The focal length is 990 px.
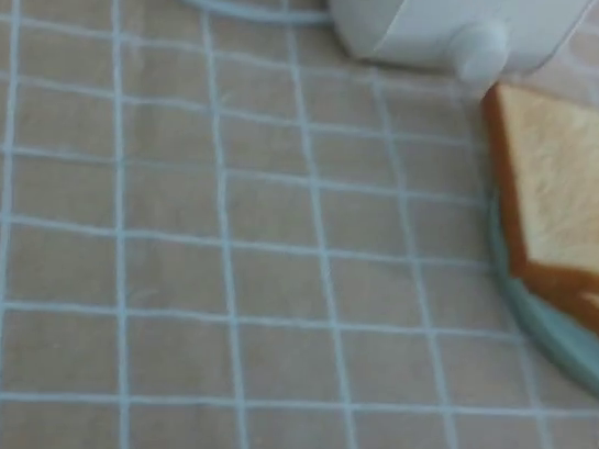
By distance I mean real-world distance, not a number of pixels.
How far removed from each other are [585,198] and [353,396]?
17.0 centimetres

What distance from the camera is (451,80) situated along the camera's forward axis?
2.002 ft

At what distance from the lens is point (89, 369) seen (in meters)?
0.389

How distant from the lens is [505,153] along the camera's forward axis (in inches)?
20.26

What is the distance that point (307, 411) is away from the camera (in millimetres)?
424

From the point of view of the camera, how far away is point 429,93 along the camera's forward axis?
0.597m

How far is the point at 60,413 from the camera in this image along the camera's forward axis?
373 millimetres

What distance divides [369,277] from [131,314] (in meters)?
0.129

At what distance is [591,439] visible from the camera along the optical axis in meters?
0.486

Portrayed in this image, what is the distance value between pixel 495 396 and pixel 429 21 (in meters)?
0.189

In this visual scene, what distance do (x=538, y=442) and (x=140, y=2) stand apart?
0.303 metres

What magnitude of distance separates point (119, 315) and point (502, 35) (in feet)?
0.829

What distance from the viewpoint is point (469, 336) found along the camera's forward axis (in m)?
0.491

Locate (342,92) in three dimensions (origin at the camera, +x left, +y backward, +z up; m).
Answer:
(-0.024, -0.560, 0.074)

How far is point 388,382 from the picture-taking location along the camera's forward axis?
454mm

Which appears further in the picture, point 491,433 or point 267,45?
point 267,45

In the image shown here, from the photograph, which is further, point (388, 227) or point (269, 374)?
point (388, 227)

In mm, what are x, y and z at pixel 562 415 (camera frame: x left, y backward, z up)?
(-128, -486, -94)

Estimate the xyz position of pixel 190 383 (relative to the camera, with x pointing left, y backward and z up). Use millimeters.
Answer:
(45, -406, -66)

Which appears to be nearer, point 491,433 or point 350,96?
point 491,433

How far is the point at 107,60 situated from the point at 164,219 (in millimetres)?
97
